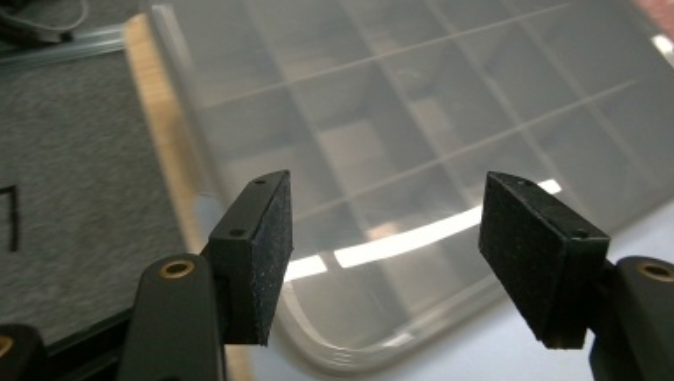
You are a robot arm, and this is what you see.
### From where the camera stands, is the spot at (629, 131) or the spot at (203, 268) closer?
spot at (203, 268)

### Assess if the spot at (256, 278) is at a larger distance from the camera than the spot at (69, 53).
Nope

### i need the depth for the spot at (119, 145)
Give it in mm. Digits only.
994

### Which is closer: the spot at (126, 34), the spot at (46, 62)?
spot at (126, 34)

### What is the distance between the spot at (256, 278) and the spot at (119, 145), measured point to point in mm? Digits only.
1075

